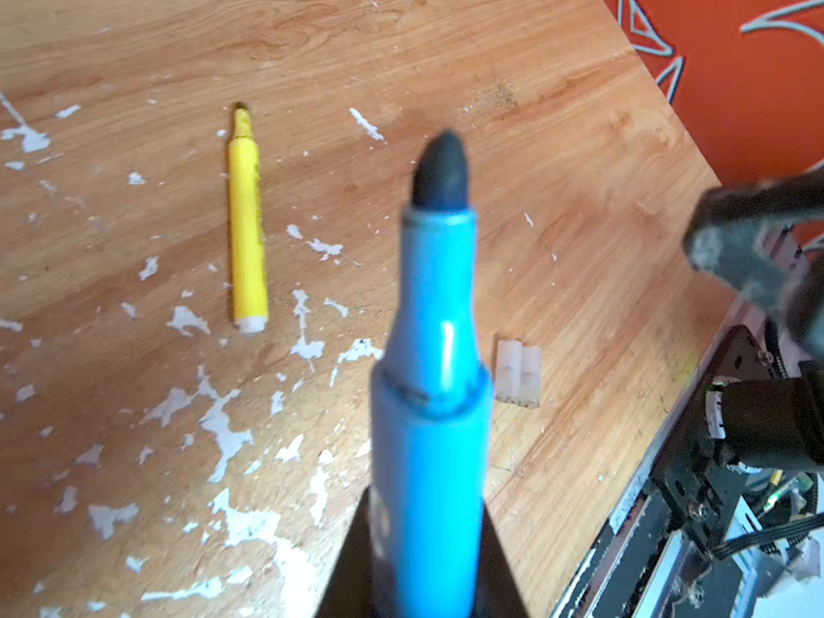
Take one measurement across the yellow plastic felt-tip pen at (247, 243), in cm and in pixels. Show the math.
Actual size ~ 12.2 cm
Opposite edges: (242, 104), (251, 333)
Size in pixels = sqrt((251 - 242)**2 + (333 - 104)**2) = 229 px
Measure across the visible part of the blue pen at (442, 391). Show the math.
Actual size ~ 1.4 cm
Opposite edges: (371, 388), (492, 394)
Size in pixels = sqrt((492 - 371)**2 + (394 - 388)**2) = 121 px
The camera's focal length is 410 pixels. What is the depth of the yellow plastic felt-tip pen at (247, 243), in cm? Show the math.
Depth = focal length * actual size / size in pixels = 410 * 12.2 / 229 = 21.8 cm
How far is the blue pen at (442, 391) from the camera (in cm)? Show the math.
Depth = focal length * actual size / size in pixels = 410 * 1.4 / 121 = 4.7 cm
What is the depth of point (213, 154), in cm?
22.8
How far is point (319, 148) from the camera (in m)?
0.258
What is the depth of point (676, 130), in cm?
45.8
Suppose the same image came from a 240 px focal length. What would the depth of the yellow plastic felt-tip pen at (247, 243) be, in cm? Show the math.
Depth = focal length * actual size / size in pixels = 240 * 12.2 / 229 = 12.8 cm
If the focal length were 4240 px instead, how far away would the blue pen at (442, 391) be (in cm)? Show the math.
Depth = focal length * actual size / size in pixels = 4240 * 1.4 / 121 = 49.1 cm
